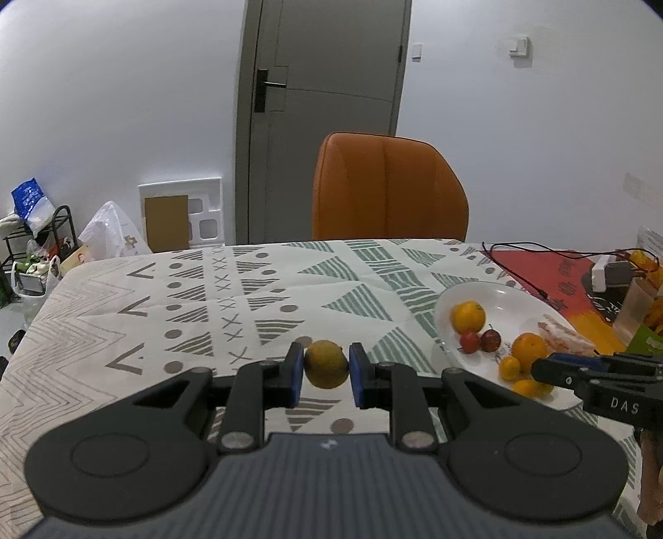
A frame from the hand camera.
(1) Estimate how far from the lens the spot at [409, 158] is. Use centimeters. Reply in plain English.
Solution: Close to 77.2 cm.
(2) Estimate how far from the lens the spot at [174, 172] is. Use centimeters. Reply in plain English.
Solution: Close to 138.2 cm.
(3) Estimate how far from the lens the spot at [108, 168] is. Use centimeters. Reply in plain English.
Solution: Close to 123.3 cm.
(4) Estimate how far from the lens the spot at [243, 461] is. Use centimeters. Reply in plain English.
Solution: Close to 5.1 cm.
(5) Estimate how far from the lens the spot at [330, 115] is. Use centimeters. Reply in plain English.
Solution: Close to 147.2 cm.
(6) Estimate how far from the lens the spot at [490, 142] is. Use centimeters. Reply in plain English.
Solution: Close to 98.6 cm.
(7) How much distance separates the camera from the spot at [90, 305] (centimeters)? Reply in plain English.
Solution: Approximately 29.4 cm.
